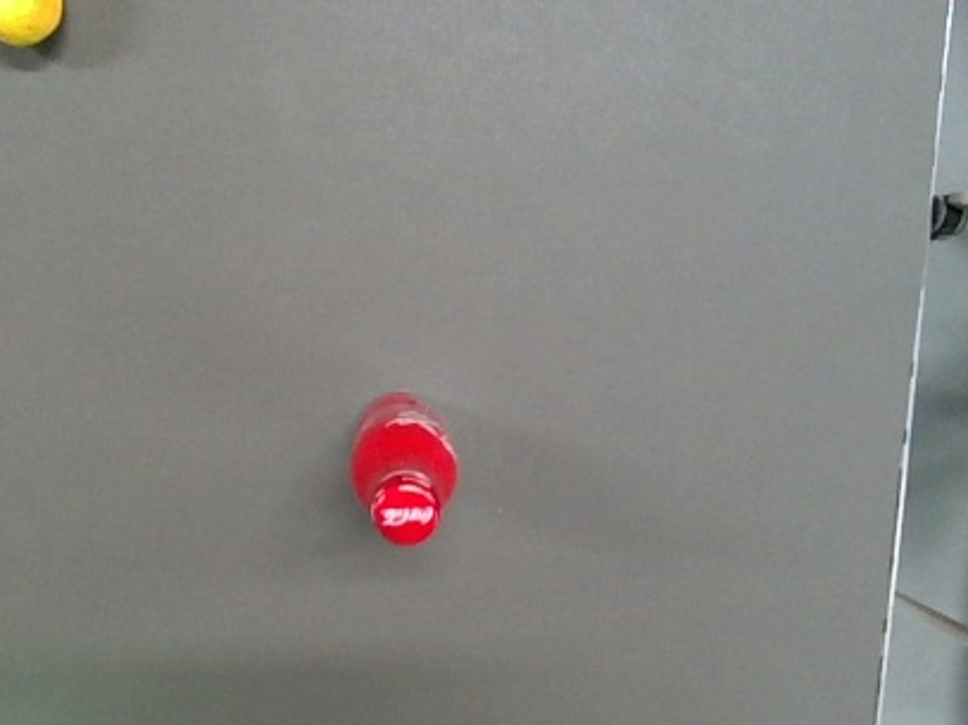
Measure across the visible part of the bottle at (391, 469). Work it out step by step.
Real span: about 4.9 cm
Endpoints: (350, 469), (455, 469)
Span in pixels = 455 - 350 = 105 px
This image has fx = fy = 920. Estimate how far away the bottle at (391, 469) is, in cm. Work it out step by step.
Depth = focal length * real span / span in pixels = 920 * 4.9 / 105 = 42.9 cm
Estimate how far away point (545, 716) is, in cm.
58.3
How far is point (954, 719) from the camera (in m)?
1.38
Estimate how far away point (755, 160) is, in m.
0.51
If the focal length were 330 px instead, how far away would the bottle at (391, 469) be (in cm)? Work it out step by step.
Depth = focal length * real span / span in pixels = 330 * 4.9 / 105 = 15.4 cm
